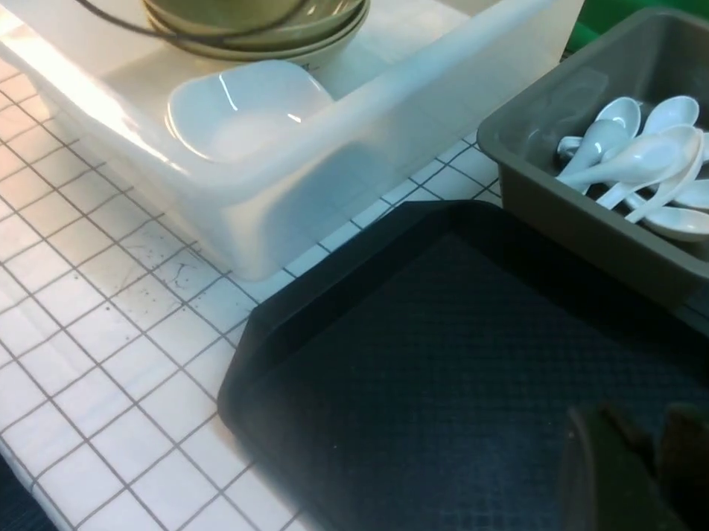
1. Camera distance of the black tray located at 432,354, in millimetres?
About 527 mm
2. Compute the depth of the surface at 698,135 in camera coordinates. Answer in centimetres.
About 59.7 cm
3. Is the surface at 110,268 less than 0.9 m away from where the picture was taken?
Yes
